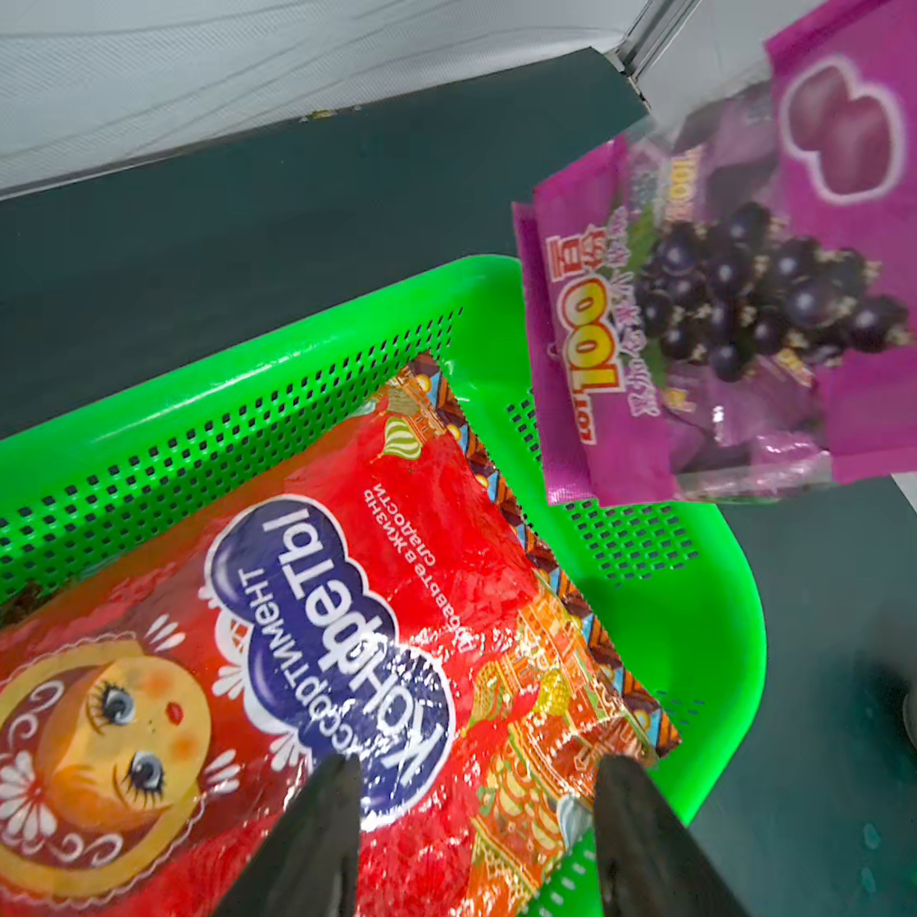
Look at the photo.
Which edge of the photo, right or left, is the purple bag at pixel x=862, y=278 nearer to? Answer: right
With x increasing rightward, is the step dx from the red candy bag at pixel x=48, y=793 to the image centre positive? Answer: yes
